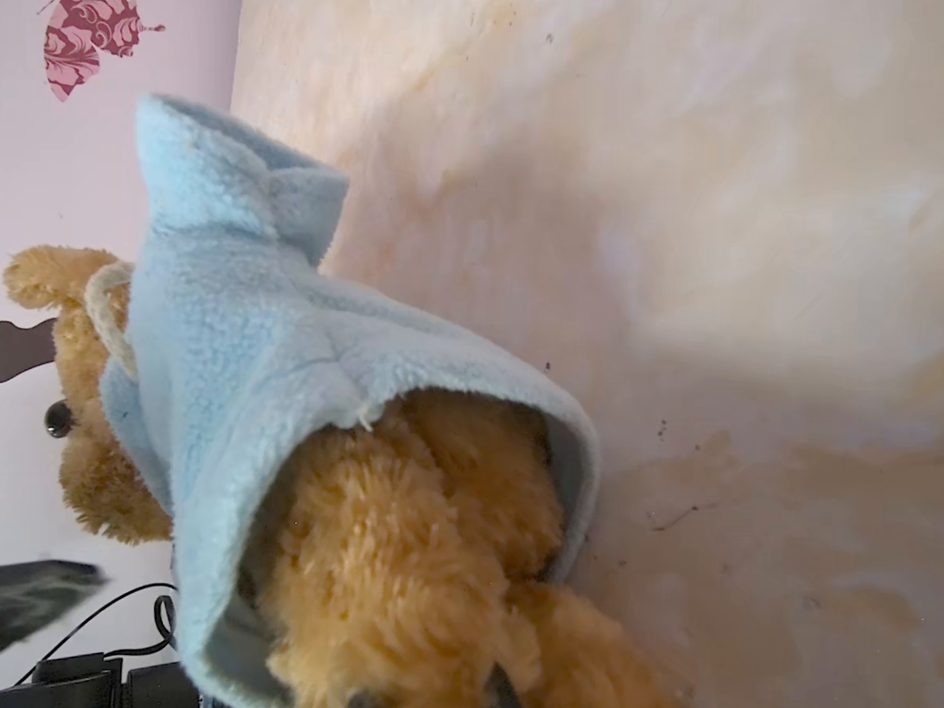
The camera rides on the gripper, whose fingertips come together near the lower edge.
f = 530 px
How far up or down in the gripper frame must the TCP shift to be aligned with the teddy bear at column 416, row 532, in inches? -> up 1.0
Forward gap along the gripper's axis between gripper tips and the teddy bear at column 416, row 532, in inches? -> 0.4
